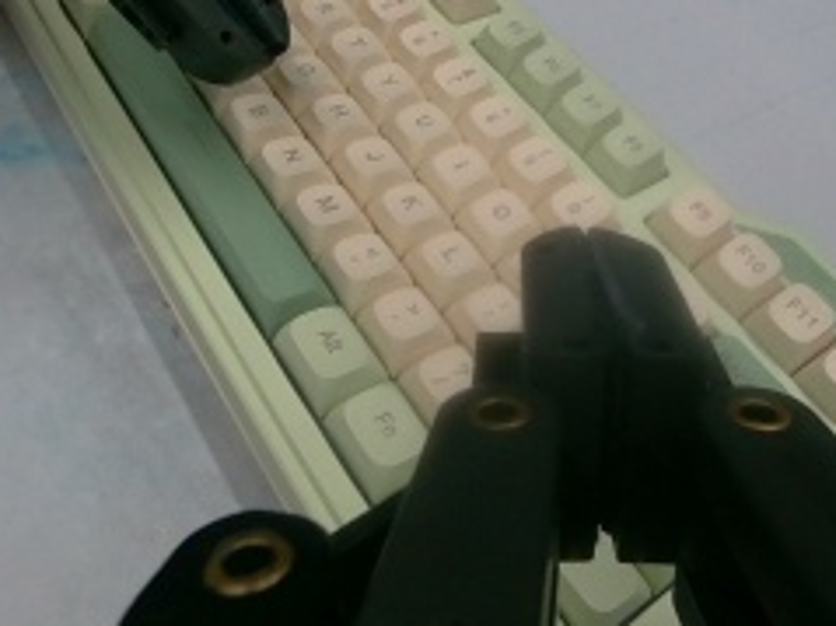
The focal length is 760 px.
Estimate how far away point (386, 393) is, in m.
0.164
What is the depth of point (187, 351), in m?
0.191
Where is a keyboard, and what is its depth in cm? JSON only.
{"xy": [337, 190], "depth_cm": 19.5}
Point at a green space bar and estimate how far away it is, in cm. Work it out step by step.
Position in the image: (260, 253)
Endpoints: (176, 184), (232, 148)
Size in pixels = √((232 − 176)² + (184 − 148)²) = 67 px
Actual size ≈ 1.6 cm
Distance from the camera = focal length × actual size / size in pixels = 760 × 1.6 / 67 = 18.1 cm
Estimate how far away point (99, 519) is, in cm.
16.3
